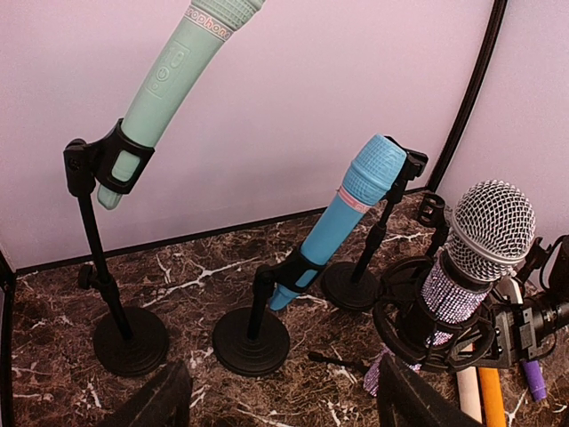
Which object has the greater depth, point <95, 341> or point <63, 251>? Point <63, 251>
distance camera point <268, 162> 23.0 inches
If you measured straight from point <268, 162> to point <132, 407> with a ruler, what would you get? 21.3 inches
how far away is point <191, 54> from the camera in this shot 6.8 inches
